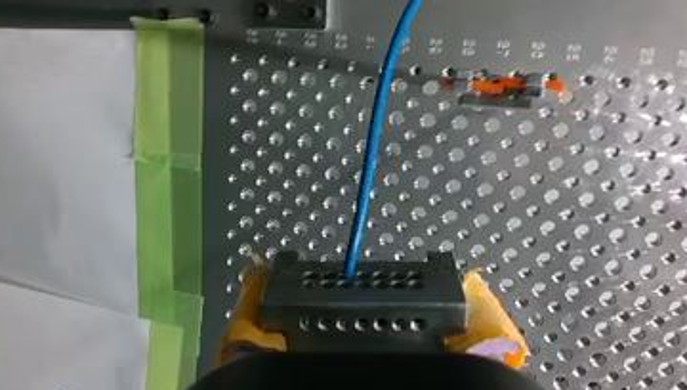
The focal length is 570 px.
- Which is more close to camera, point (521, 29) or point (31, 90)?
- Point (521, 29).
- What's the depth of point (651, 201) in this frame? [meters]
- 0.338 metres.
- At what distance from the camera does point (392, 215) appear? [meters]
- 0.378 metres.
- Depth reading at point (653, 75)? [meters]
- 0.329 metres.
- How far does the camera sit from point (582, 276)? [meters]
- 0.354 metres.
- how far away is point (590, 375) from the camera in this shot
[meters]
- 0.362 metres.
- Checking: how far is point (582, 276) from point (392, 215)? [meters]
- 0.125 metres.
